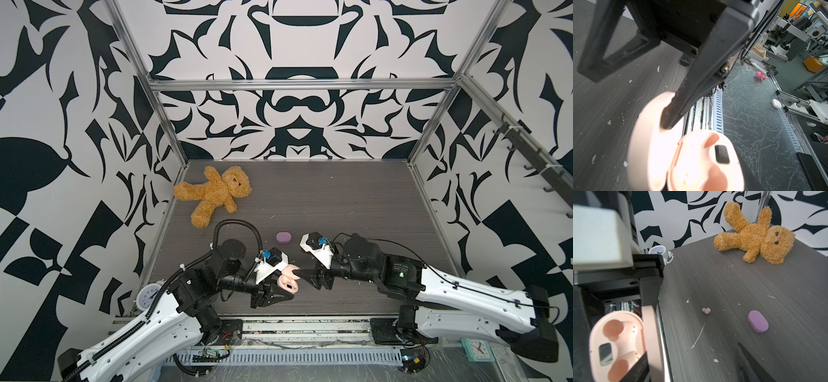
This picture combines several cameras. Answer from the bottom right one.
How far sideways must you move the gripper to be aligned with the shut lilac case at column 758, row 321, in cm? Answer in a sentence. Measured sideways from the fingers, the position of the shut lilac case at column 758, row 321 is 17.6 cm right.
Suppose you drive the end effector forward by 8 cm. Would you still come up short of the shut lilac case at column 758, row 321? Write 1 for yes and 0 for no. 1
